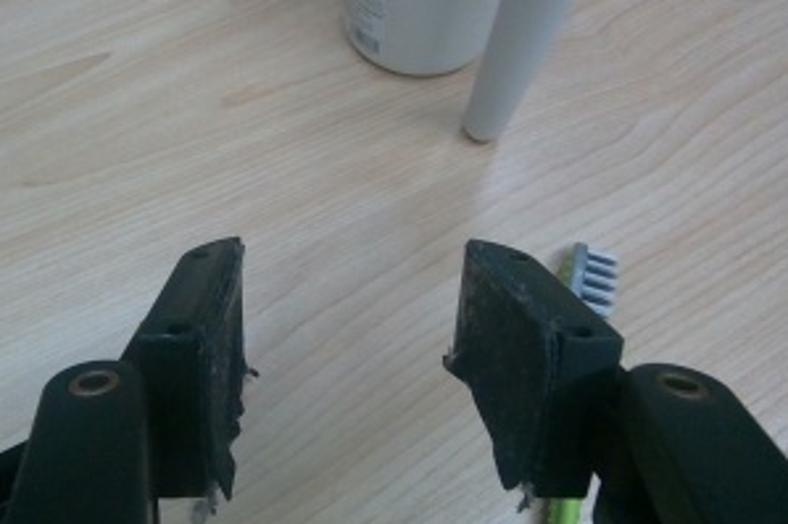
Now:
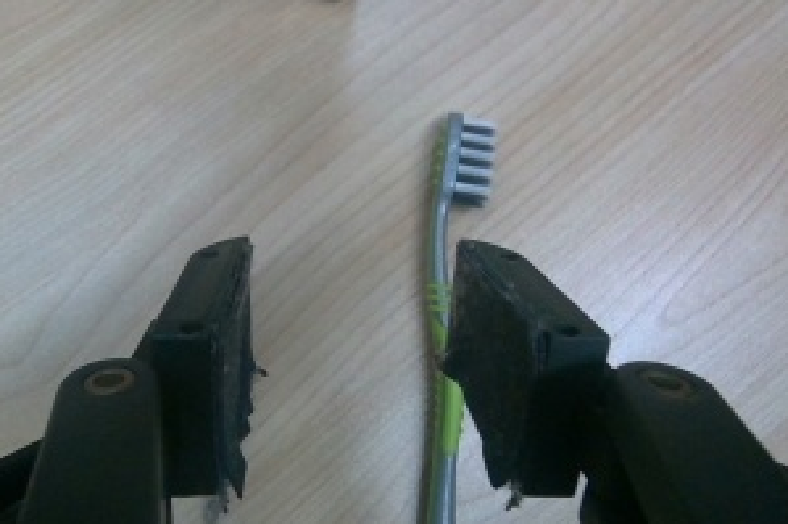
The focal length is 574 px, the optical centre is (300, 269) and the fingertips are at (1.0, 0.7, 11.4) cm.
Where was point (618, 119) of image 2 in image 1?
[729, 272]
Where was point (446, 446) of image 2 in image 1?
out of view
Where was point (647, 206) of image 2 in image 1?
[760, 352]
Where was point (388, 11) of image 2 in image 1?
[523, 159]
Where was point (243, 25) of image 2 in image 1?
[401, 152]
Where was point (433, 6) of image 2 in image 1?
[562, 160]
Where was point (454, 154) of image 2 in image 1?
[580, 276]
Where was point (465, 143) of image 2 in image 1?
[589, 268]
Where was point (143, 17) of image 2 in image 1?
[320, 135]
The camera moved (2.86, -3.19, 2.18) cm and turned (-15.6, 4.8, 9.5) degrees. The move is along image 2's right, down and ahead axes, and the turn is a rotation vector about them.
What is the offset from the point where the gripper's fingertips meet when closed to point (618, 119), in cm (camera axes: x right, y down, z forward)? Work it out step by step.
Same point in image 1: (729, 272)
Lens distortion: small
Without the rotation = (729, 272) rotated by (15.6, -4.8, -9.5) degrees = (660, 49)
Shift in y = 49 - 119 = -70 px
Pixels from centre = 49 - 269 = -220 px
Depth = (focal length × move down - pixels from centre × move ahead) / shift = (574 × (-3.19) - (-220) × 2.18) / (-70) = (-1831.06 - (-479.6)) / (-70) = -1351.46 / (-70) = 19.3 cm
Right of the camera = (x - centre x) × depth / focal length = (618 - 300) × 19.3 / 574 = 10.7 cm
Down from the camera = (y - centre y) × depth / focal length = (119 - 269) × 19.3 / 574 = -5.0 cm
From the fingertips = (right, down, depth) - fingertips = (10.7, -5.0, 19.3) - (1.0, 0.7, 11.4) = (9.7, -5.7, 7.9) cm
Is that point where the fingertips would close? no
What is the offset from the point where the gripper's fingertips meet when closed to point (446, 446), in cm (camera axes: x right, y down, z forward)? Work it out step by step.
Same point in image 1: out of view, so can't triangulate
Estimated depth ≈ 17.1 cm
Right of the camera = (x - centre x) × depth / focal length = (446 - 300) × 17.1 / 574 = 4.3 cm
Down from the camera = (y - centre y) × depth / focal length = (446 - 269) × 17.1 / 574 = 5.3 cm
From the fingertips = (right, down, depth) - fingertips = (4.3, 5.3, 17.1) - (1.0, 0.7, 11.4) = (3.3, 4.6, 5.7) cm
Is that point where the fingertips would close? no
